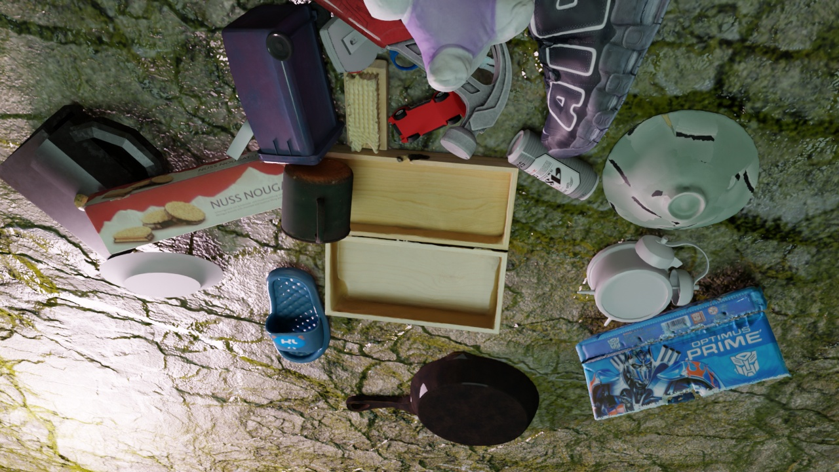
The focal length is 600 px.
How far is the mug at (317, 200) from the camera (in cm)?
70.9
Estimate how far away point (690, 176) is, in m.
0.655
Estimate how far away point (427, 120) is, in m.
0.685
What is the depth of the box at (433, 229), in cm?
80.2
